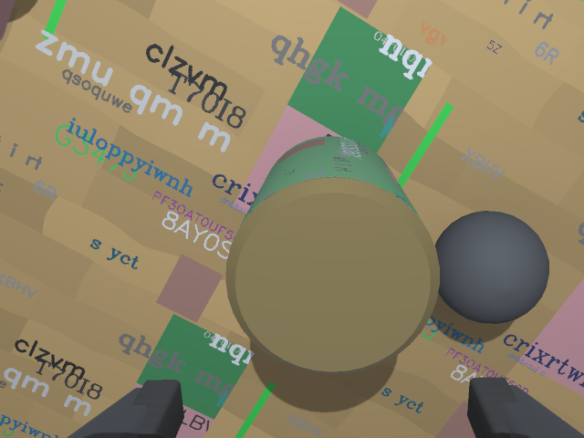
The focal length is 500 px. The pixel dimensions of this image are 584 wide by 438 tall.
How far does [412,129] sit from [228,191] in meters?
0.104

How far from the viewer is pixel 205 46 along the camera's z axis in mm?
255

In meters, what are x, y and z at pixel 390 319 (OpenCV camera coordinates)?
(0.034, 0.035, 0.171)

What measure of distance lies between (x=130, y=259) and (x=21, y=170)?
74 mm

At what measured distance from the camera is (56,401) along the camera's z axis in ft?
1.059

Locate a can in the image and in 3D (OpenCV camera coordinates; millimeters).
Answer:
[332,261], at (14, 14, 166)

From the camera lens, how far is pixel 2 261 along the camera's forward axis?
0.297 m

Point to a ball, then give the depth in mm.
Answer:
(491,266), 222 mm

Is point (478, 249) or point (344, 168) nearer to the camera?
point (344, 168)

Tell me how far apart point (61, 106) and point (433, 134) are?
0.639ft

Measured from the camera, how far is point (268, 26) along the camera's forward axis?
9.83 inches

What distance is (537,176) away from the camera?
0.859ft

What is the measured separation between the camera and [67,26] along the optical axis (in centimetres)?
25.7

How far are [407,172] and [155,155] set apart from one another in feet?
0.443

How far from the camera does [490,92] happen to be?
0.251 metres

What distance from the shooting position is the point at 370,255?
0.165 metres

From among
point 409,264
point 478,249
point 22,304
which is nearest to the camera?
point 409,264

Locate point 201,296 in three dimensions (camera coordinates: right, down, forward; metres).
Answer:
(-0.052, 0.045, 0.295)
